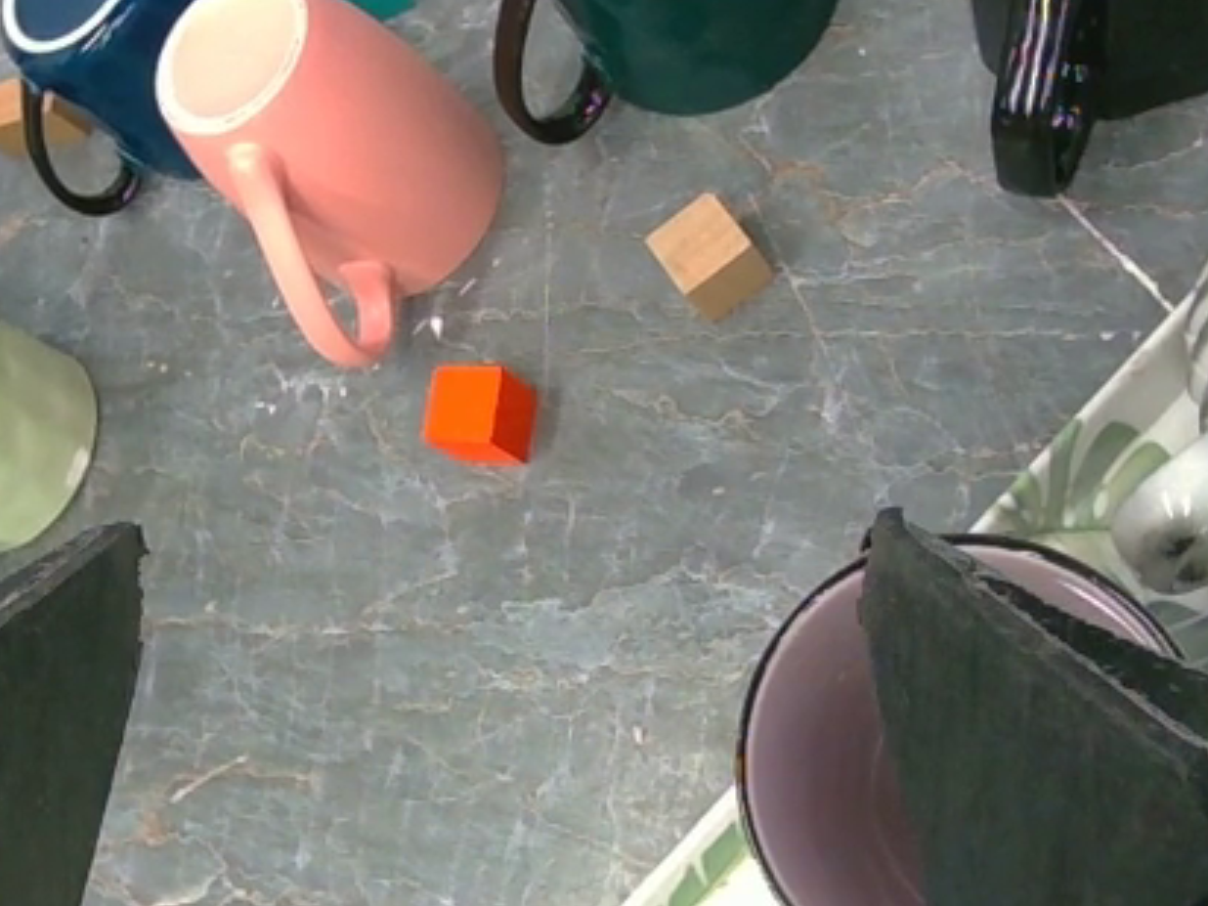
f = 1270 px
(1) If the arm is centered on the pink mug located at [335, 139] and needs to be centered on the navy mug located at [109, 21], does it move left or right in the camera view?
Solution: Left.
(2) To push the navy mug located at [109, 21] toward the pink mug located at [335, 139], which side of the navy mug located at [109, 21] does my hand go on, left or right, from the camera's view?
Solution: Left.
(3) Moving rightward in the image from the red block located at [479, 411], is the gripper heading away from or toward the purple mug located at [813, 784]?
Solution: Toward.
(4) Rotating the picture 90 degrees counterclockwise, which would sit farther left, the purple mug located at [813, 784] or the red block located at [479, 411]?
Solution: The red block.
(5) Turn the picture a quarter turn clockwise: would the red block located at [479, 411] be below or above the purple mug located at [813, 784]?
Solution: Above.
